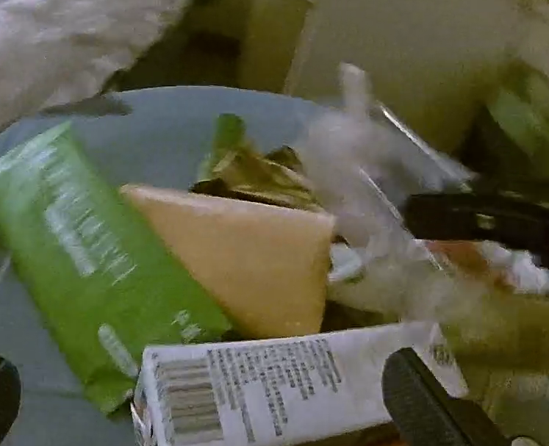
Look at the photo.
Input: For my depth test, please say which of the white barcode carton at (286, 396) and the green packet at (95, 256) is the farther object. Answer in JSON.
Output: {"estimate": "green packet"}
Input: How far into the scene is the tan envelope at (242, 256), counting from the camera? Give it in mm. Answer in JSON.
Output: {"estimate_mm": 188}
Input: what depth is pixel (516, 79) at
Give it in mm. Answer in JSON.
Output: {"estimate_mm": 756}
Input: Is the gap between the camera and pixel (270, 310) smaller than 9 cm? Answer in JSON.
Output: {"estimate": false}
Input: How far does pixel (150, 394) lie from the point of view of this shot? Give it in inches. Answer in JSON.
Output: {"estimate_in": 4.7}
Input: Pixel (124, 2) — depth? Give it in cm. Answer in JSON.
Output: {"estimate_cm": 74.4}
